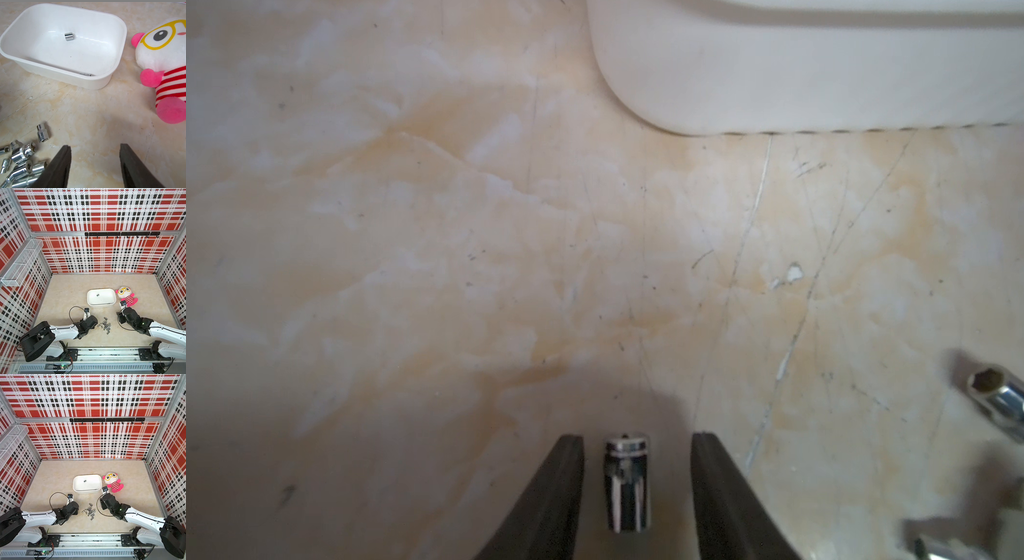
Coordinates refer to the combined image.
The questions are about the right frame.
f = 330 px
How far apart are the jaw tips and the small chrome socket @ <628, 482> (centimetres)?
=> The Euclidean distance from the gripper fingertips to the small chrome socket @ <628, 482> is 0.8 centimetres.
